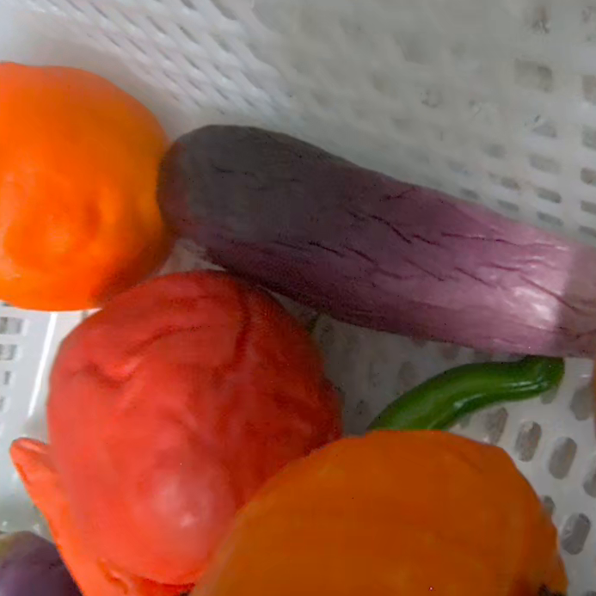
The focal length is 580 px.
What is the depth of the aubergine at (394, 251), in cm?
13.5
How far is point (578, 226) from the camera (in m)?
0.134
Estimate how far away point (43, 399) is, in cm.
23.5
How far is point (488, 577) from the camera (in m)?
0.077
